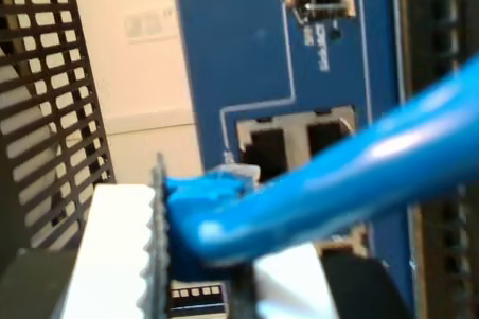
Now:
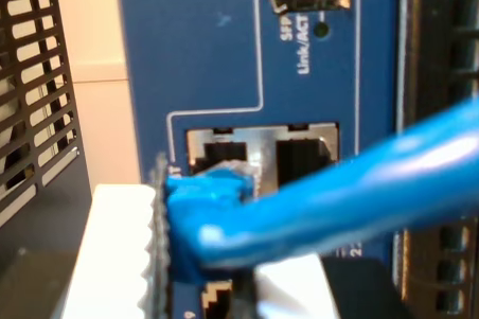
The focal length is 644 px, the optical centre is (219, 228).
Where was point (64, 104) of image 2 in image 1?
[97, 147]
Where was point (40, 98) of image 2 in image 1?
[76, 142]
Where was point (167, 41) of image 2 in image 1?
[219, 53]
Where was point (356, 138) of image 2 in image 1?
[369, 116]
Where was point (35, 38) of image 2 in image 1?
[70, 88]
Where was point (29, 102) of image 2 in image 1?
[68, 145]
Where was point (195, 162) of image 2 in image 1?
[244, 148]
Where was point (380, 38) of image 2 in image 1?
[381, 37]
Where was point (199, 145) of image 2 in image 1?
[246, 133]
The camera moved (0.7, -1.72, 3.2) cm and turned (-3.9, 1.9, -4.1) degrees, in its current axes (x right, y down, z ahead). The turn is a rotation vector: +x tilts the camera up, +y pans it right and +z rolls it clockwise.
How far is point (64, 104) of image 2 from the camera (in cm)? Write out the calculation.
In image 1: (97, 147)
Lens distortion: small
Corrected for the turn = (97, 147) rotated by (3.9, -1.9, 4.1) degrees = (81, 92)
Shift in x = 81 − 64 = 17 px
Pixels from centre = 81 − 219 = -138 px
Depth = (focal length × move right − pixels from centre × move ahead) / shift = (644 × 0.7 − (-138) × 3.2) / 17 = (450.8 − (-441.6)) / 17 = 892.4 / 17 = 52.5 cm
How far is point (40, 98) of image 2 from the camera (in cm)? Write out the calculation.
In image 1: (76, 142)
Lens distortion: small
Corrected for the turn = (76, 142) rotated by (3.9, -1.9, 4.1) degrees = (60, 85)
Shift in x = 60 − 40 = 20 px
Pixels from centre = 60 − 219 = -159 px
Depth = (focal length × move right − pixels from centre × move ahead) / shift = (644 × 0.7 − (-159) × 3.2) / 20 = (450.8 − (-508.8)) / 20 = 959.6 / 20 = 48.0 cm
